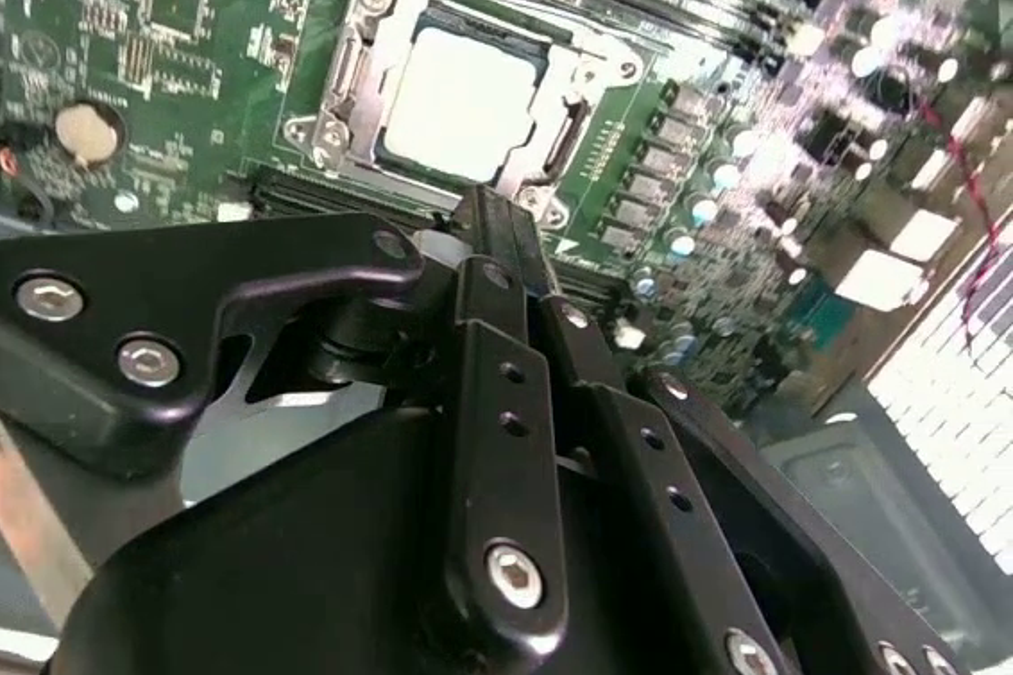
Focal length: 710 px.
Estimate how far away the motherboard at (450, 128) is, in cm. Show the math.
Actual span ≈ 31.2 cm
Edges: (15, 128), (990, 128)
Span in pixels = 990 − 15 = 975 px
Depth = focal length × actual span ÷ span in pixels = 710 × 31.2 ÷ 975 = 22.7 cm
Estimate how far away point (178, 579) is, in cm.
5.6
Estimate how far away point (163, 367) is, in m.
0.071
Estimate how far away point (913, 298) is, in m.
0.231
